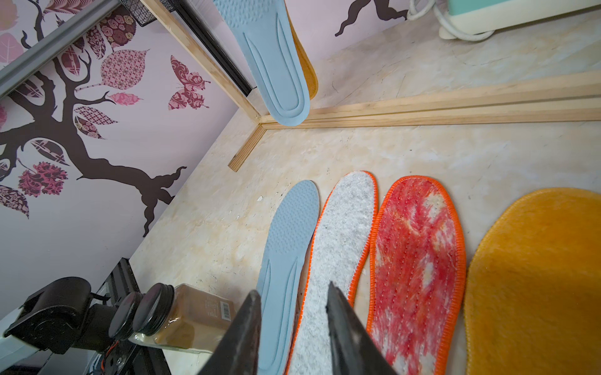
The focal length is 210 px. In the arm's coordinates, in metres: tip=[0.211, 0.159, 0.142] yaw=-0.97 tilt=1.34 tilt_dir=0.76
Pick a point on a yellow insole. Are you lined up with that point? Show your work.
Yellow insole: pixel (533, 289)
Spot straight below the gripper: (383, 354)
Error right in the image ≈ 0.107 m
Error up in the image ≈ 0.023 m
Image right, in the arm's axes = (cos(yaw), sin(yaw)) = (cos(-0.97), sin(-0.97)) = (0.565, -0.825)
Image up, in the arm's axes = (-sin(yaw), cos(yaw)) = (0.825, 0.565)
Move = error right * image right + error up * image up = 0.107 * (0.565, -0.825) + 0.023 * (0.825, 0.565) = (0.079, -0.075) m
New position = tip + move = (0.211, 0.159) + (0.079, -0.075) = (0.290, 0.084) m
Length of the move = sqrt(0.079^2 + (-0.075)^2) = 0.109 m
Lined up (within 0.02 m)? 0.109 >= 0.02, so no
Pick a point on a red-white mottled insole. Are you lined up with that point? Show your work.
Red-white mottled insole: pixel (418, 252)
Spot straight below the gripper: (383, 354)
Error right in the image ≈ 0.053 m
Error up in the image ≈ 0.065 m
Image right, in the arm's axes = (cos(yaw), sin(yaw)) = (cos(-0.97), sin(-0.97)) = (0.565, -0.825)
Image up, in the arm's axes = (-sin(yaw), cos(yaw)) = (0.825, 0.565)
Move = error right * image right + error up * image up = 0.053 * (0.565, -0.825) + 0.065 * (0.825, 0.565) = (0.084, -0.007) m
New position = tip + move = (0.211, 0.159) + (0.084, -0.007) = (0.295, 0.152) m
Length of the move = sqrt(0.084^2 + (-0.007)^2) = 0.084 m
Lined up (within 0.02 m)? 0.084 >= 0.02, so no
